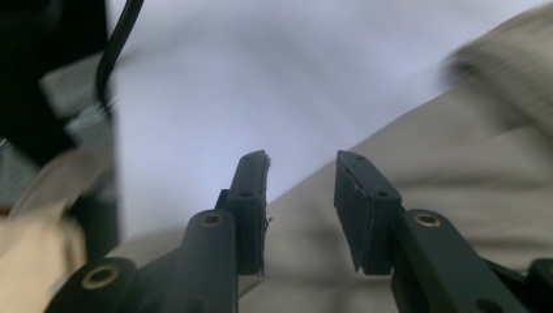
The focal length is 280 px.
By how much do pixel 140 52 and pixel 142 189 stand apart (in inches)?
6.04

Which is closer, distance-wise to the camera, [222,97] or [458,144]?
[458,144]

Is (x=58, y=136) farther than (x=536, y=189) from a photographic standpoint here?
Yes

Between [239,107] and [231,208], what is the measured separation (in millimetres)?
148

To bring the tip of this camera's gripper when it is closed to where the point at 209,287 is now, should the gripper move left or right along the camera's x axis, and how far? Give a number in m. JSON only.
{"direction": "left", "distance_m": 0.020}

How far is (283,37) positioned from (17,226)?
0.301 meters

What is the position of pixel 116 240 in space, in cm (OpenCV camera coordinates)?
(-14.6, 7.8, 25.9)

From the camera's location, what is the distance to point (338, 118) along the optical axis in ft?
0.633

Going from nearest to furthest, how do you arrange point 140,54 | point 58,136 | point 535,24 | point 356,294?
point 356,294, point 535,24, point 140,54, point 58,136

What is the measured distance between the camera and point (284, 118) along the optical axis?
201 mm

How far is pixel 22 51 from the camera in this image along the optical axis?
26.3cm

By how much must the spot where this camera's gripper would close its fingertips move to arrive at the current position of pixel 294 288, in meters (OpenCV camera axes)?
(0.000, 0.062, 0.033)

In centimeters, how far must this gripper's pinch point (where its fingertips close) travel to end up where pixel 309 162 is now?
6.8

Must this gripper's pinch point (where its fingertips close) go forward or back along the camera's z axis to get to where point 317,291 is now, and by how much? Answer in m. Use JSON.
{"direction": "forward", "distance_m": 0.032}

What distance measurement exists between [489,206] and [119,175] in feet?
0.753

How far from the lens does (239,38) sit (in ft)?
0.844

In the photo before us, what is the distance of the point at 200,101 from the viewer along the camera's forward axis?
224 mm

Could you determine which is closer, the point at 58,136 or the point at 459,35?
the point at 459,35

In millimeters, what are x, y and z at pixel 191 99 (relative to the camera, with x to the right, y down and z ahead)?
(-68, -45, 226)

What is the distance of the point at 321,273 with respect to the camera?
147 mm

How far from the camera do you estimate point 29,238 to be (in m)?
0.244

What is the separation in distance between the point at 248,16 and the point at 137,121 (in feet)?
0.477

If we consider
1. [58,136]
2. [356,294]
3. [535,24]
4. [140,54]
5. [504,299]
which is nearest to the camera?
[504,299]

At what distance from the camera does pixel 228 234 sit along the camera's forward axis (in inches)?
2.52

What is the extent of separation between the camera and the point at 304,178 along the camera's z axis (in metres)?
0.174

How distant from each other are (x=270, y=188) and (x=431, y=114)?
114mm

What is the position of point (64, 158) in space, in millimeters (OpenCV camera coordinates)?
(-274, 3, 365)
